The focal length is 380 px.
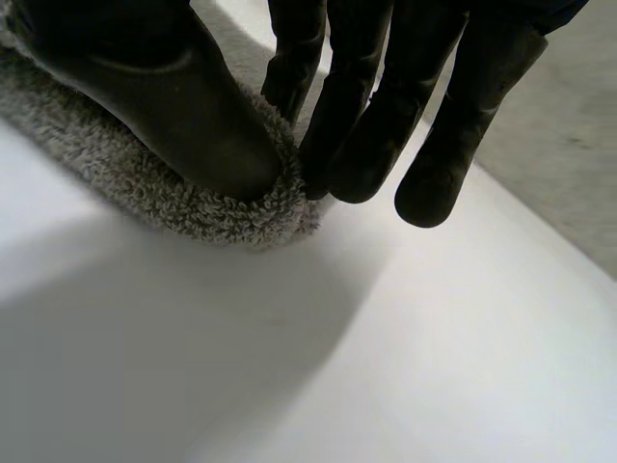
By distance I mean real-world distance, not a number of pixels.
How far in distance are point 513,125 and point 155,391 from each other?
0.600m

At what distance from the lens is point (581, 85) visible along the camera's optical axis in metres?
0.505

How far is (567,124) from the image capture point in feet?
1.725

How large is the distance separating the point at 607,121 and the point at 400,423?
551mm

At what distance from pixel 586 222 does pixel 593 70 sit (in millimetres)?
208

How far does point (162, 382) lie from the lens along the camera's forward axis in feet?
0.390

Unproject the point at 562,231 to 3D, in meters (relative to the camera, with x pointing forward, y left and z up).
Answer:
(0.567, -0.388, -0.006)

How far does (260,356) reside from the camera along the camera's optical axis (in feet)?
0.472

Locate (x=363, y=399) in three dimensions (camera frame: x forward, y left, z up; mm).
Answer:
(155, -24, -70)

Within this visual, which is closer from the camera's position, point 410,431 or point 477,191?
point 410,431

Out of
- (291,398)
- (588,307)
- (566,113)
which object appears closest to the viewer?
(291,398)

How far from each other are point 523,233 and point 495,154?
175mm

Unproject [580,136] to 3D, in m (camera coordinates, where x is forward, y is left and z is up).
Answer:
(0.522, -0.383, 0.127)

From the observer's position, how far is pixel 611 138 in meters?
0.507

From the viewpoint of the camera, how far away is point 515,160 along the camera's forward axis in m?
0.569

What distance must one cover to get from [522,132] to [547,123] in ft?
0.107

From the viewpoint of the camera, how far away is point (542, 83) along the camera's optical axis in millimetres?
524

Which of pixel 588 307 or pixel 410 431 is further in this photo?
pixel 588 307

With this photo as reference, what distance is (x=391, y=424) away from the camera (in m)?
0.155

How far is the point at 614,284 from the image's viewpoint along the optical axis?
52.0cm

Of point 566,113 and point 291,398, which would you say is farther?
point 566,113

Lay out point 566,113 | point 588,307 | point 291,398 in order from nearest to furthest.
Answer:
1. point 291,398
2. point 588,307
3. point 566,113

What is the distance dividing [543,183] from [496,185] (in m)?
0.071
